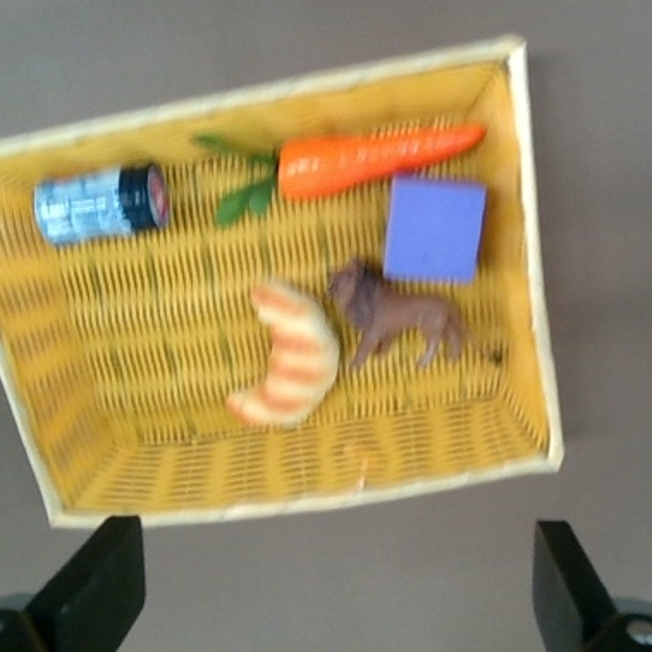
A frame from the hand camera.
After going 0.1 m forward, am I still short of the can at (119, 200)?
Yes
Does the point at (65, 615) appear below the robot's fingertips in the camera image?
Yes
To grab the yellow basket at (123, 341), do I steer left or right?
Left
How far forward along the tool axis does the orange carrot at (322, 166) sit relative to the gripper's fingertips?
0.299 m
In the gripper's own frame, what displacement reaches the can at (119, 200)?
0.165 m left, 0.089 m up and 0.289 m forward
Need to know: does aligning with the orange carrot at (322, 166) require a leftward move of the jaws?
Yes
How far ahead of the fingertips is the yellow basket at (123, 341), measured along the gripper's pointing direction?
0.360 m
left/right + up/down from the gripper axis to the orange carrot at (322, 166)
0.031 m left and 0.111 m up
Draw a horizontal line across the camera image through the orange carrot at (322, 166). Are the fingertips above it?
No
